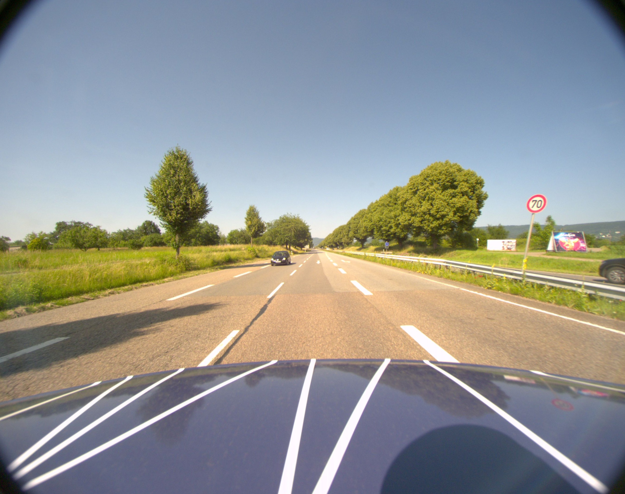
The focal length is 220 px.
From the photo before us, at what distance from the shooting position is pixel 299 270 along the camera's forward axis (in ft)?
55.5

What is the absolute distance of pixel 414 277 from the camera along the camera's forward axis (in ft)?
35.0

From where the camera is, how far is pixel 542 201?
22.7 feet

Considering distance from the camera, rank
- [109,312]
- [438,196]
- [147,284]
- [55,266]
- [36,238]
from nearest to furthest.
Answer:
[109,312]
[147,284]
[55,266]
[438,196]
[36,238]

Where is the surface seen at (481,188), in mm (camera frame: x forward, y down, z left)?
(33664, -9308, -25773)

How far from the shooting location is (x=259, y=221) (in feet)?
116

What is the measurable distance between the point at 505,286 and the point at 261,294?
9.00 metres

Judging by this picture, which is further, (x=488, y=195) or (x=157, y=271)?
(x=488, y=195)

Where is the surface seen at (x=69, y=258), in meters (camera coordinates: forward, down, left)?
(16.16, 0.65, 17.97)

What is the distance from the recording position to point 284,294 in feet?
26.9

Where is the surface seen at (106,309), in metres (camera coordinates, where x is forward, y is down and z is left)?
(6.98, 1.90, 6.58)

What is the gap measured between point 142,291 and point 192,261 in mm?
10138

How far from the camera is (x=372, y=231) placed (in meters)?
72.7

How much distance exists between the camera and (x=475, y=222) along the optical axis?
36.3 metres

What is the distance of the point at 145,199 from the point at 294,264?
13.4 meters

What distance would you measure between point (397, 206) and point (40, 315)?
2189 inches

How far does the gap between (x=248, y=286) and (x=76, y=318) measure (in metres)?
5.45

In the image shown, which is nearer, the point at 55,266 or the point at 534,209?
the point at 534,209

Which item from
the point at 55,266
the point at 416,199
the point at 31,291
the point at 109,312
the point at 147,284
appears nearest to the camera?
the point at 109,312

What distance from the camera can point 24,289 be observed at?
786 centimetres

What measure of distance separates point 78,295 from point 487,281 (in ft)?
53.9

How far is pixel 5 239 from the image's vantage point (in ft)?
139

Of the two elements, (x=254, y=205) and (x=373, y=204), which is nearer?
(x=254, y=205)
